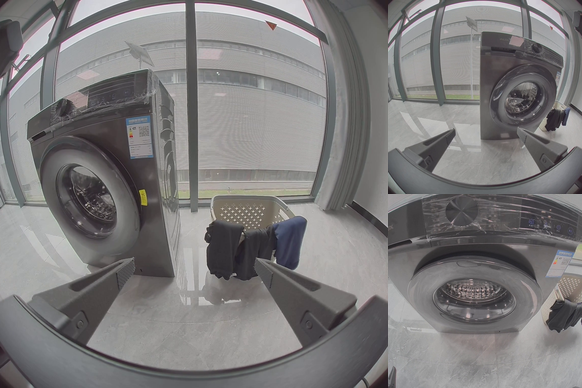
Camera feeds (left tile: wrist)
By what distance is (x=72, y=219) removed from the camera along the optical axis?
1.394 ft

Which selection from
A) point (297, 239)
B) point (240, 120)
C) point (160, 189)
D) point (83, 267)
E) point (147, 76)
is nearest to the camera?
point (147, 76)

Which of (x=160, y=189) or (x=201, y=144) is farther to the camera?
(x=201, y=144)

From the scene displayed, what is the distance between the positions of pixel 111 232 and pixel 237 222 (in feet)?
2.10

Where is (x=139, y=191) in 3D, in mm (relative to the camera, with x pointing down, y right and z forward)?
(-8, -164, 375)

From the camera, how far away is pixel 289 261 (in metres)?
0.46

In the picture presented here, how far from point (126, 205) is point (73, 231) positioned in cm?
36.4

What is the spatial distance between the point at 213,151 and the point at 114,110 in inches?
36.10

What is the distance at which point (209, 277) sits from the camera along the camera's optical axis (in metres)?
0.61

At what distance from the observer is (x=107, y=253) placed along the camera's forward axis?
460 millimetres

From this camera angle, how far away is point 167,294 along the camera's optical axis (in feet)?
1.71

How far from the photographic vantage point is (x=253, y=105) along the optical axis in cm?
92.6

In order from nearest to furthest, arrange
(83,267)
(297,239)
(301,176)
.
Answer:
1. (297,239)
2. (83,267)
3. (301,176)

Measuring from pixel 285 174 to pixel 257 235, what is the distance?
110.0cm

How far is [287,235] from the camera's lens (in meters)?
0.43

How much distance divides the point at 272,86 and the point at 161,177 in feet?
4.14

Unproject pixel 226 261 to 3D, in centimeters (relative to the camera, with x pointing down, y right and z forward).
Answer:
(25.5, 12.4, 45.4)

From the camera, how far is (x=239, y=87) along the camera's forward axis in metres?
0.86

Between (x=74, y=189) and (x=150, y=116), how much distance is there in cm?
46.0

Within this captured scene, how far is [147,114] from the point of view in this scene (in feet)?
0.93

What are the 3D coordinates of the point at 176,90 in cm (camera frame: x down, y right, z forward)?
(-76.6, -13.1, 81.8)

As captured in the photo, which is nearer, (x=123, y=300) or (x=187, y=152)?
(x=123, y=300)

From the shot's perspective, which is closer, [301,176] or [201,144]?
[201,144]
